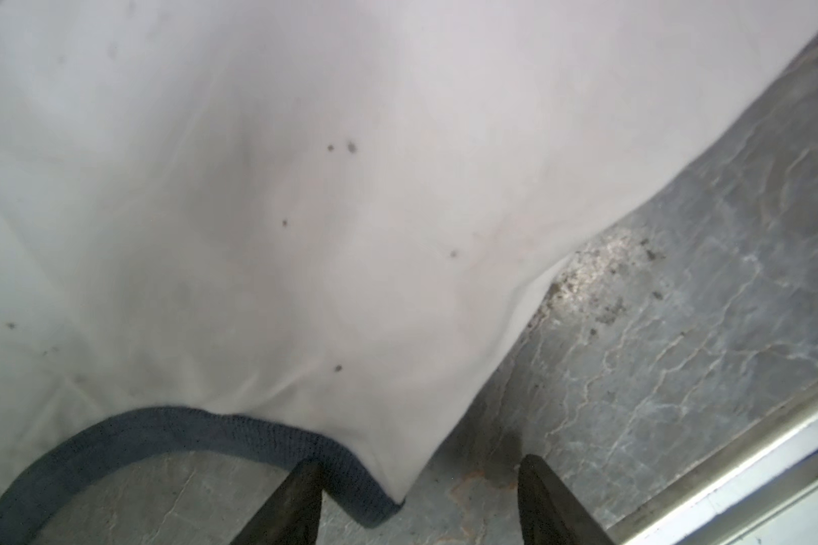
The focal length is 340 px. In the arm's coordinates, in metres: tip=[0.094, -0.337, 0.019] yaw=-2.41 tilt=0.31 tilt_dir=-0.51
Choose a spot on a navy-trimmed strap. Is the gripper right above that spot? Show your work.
Navy-trimmed strap: pixel (142, 433)
Spot straight below the gripper: (420, 461)
Offset right in the image ~ -0.094 m
Offset up in the image ~ 0.003 m
Image right, in the arm's axes = (cos(yaw), sin(yaw)) = (cos(-2.41), sin(-2.41)) = (-0.744, -0.668)
Image up, in the arm's axes = (-sin(yaw), cos(yaw)) = (0.668, -0.744)
Move = offset right * image right + offset up * image up = -0.094 * (-0.744, -0.668) + 0.003 * (0.668, -0.744) = (0.072, 0.061) m
Goal = tip + move = (0.094, -0.337) + (0.072, 0.061) = (0.166, -0.276) m
Distance to move = sqrt(0.072**2 + 0.061**2) = 0.094 m
Lined up (within 0.02 m)? 0.094 >= 0.02, so no
